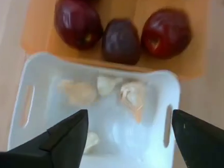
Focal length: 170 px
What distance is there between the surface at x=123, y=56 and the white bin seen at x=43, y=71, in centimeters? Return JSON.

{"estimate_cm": 11.2}

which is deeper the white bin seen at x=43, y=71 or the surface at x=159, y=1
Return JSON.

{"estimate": "surface at x=159, y=1"}

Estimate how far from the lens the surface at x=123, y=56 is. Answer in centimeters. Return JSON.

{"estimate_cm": 24.2}

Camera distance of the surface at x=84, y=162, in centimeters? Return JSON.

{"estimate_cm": 22.5}

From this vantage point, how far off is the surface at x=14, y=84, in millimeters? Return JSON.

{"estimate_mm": 287}

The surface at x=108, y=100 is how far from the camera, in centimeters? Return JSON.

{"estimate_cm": 28.1}

